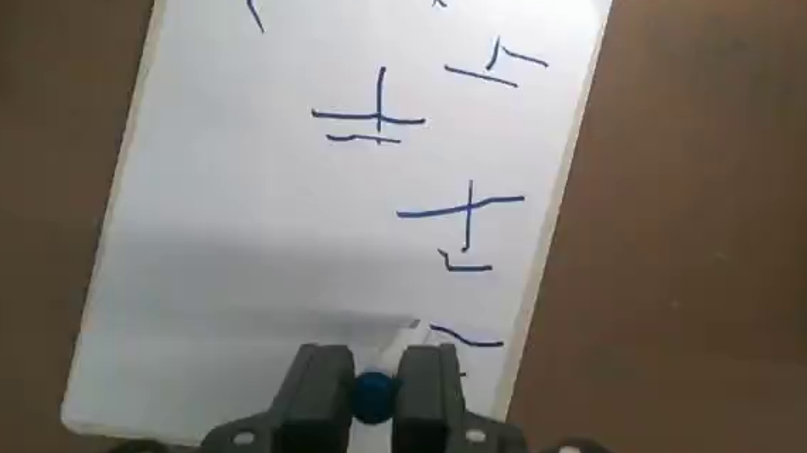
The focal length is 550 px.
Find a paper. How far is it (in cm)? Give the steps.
Pixel: (309, 183)
Endpoints: (128, 122), (556, 221)
Span in pixels = sqrt((556 - 128)**2 + (221 - 122)**2) = 439 px
Physical span ~ 22.1 cm
Distance = focal length * physical span / span in pixels = 550 * 22.1 / 439 = 27.7 cm
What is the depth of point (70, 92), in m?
0.247
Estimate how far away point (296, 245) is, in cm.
27.2
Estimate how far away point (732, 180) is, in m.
0.323
